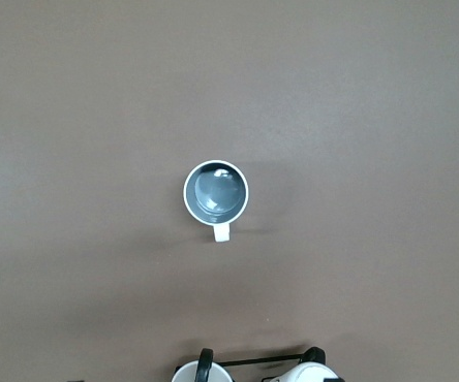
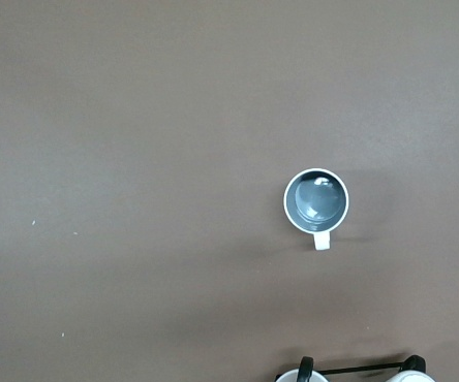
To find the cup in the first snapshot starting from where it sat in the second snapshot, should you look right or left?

left

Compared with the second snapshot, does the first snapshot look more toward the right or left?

right

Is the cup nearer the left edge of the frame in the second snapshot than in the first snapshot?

no

